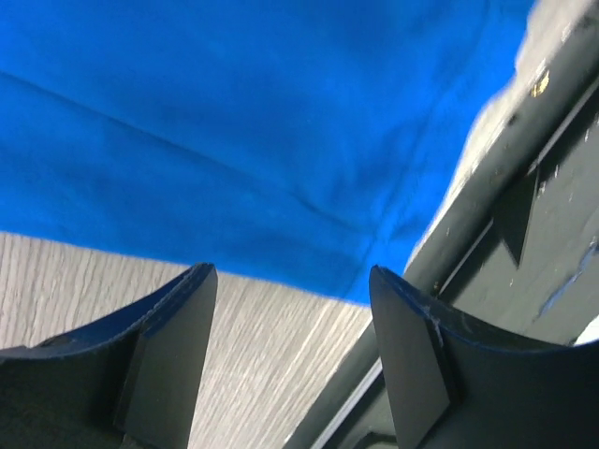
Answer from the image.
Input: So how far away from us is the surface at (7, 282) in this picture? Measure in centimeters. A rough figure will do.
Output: about 16 cm
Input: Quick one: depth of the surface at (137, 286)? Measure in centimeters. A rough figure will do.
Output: about 17 cm
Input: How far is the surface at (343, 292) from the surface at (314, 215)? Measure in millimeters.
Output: about 48 mm
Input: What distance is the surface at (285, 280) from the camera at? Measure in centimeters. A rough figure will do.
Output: about 18 cm
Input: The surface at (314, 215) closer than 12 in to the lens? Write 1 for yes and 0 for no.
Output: 1
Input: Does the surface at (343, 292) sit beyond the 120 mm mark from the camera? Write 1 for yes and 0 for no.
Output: 1
